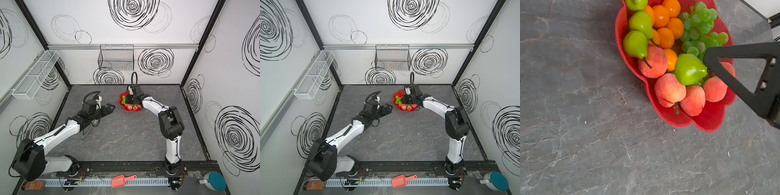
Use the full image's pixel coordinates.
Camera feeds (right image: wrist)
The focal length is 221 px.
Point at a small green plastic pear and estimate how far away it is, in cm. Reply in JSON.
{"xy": [689, 69], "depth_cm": 31.1}
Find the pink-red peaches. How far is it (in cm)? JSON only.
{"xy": [669, 91], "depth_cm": 29.1}
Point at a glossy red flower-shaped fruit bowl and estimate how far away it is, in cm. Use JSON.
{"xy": [709, 124], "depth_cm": 32.9}
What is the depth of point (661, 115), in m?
0.26
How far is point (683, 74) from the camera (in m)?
0.31
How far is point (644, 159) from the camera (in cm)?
29.2
